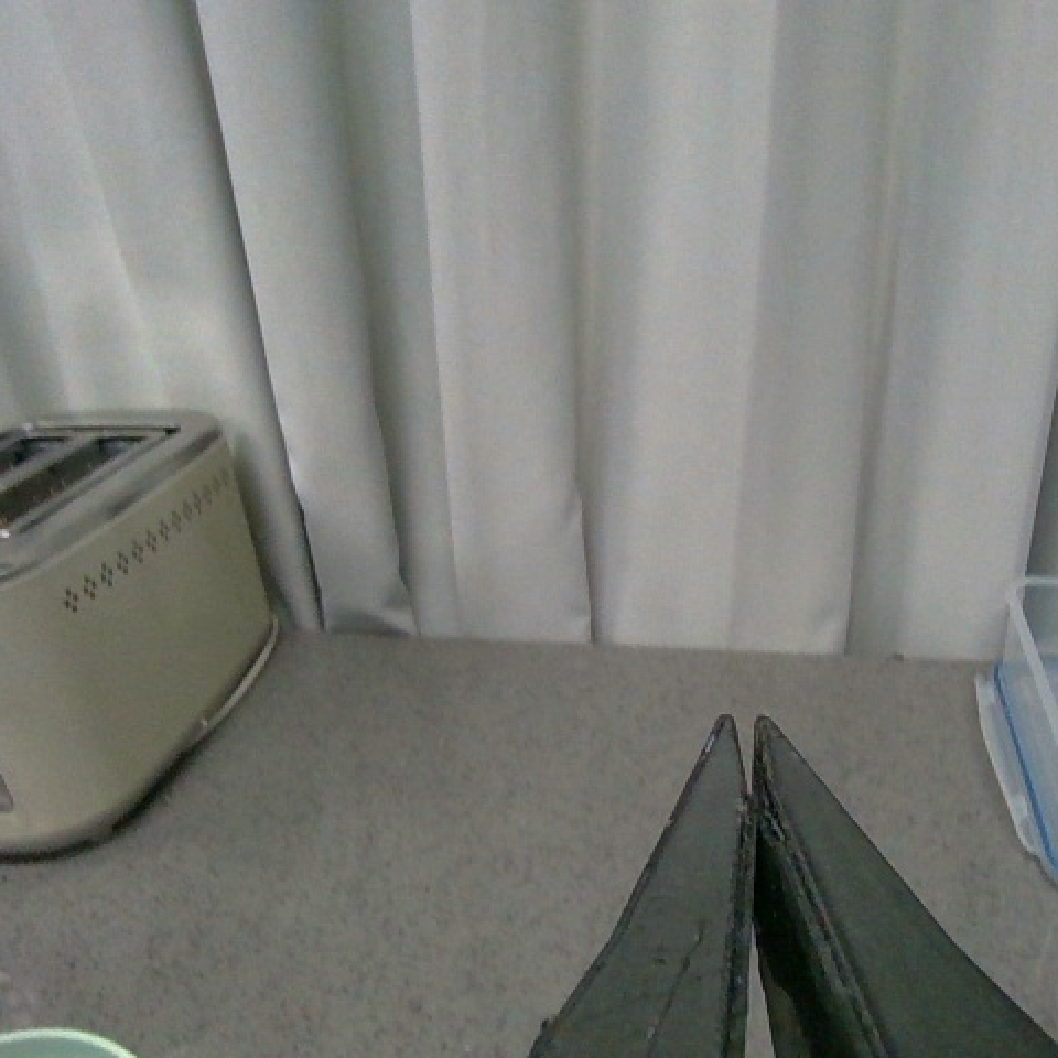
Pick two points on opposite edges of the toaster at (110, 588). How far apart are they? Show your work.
Physical size ≈ 26.2 cm
Opposite edges: (110, 417), (110, 827)
Apparent size = 827 - 417 = 410 px
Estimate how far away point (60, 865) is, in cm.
47.9
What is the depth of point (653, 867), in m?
0.08
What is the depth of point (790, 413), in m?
0.58
